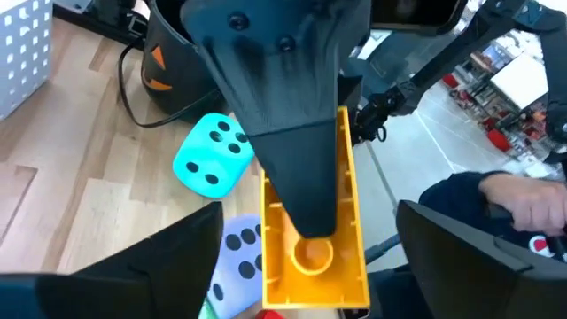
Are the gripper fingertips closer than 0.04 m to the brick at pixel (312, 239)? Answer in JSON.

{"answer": true}

